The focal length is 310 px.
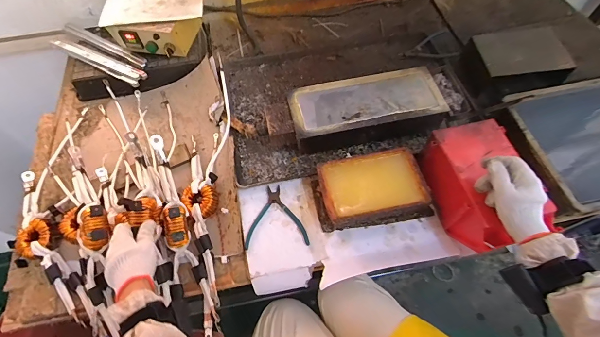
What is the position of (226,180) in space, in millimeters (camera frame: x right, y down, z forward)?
(-167, 28, 700)

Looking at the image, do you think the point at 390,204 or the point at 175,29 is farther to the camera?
the point at 175,29

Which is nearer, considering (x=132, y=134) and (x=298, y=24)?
(x=132, y=134)

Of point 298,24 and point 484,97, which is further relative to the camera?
point 298,24

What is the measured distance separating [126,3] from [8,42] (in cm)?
52.1

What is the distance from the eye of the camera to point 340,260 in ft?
1.96

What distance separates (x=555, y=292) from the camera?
0.42 meters

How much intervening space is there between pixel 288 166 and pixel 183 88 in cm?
38.5

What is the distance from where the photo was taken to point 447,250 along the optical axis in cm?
60.2

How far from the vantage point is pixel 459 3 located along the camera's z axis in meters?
1.04

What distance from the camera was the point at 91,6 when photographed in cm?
91.3

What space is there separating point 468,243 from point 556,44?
1.809ft

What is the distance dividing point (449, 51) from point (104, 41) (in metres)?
1.00

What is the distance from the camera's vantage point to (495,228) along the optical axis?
1.692ft

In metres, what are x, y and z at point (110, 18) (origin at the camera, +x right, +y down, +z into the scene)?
(-0.483, -0.383, 0.786)

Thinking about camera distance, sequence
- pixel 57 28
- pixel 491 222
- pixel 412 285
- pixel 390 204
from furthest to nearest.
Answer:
pixel 412 285, pixel 57 28, pixel 390 204, pixel 491 222

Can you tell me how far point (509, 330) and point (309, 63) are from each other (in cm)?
135.3

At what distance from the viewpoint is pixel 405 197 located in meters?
0.62

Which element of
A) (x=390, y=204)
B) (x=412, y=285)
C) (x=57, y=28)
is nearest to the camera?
(x=390, y=204)

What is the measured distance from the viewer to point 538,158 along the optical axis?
0.65m

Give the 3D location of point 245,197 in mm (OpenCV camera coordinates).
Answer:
(-119, 64, 676)

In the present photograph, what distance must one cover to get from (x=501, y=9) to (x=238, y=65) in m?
0.94

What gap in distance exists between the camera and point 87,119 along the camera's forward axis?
32.74 inches
